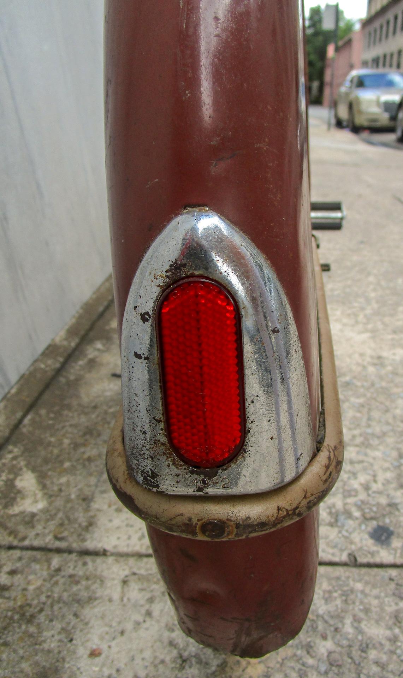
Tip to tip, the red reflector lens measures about 3.5 inches.
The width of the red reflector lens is 1.4 inches.
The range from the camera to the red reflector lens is 13.6 inches.
